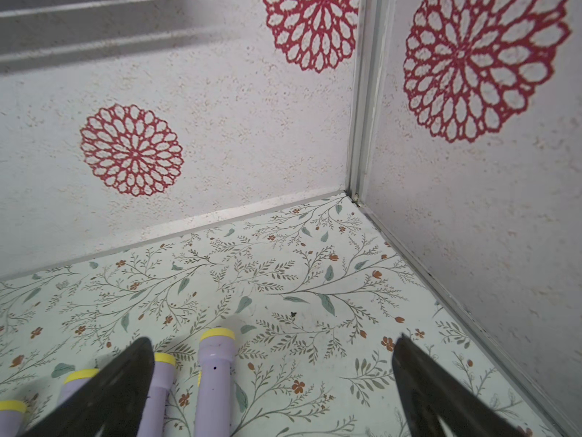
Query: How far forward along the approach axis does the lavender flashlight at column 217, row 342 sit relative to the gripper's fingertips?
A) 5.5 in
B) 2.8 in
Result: A
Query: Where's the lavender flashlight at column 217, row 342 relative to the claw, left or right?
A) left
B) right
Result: A
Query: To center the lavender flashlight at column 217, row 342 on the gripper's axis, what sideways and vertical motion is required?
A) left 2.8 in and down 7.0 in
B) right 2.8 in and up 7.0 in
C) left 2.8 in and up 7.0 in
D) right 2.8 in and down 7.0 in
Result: A
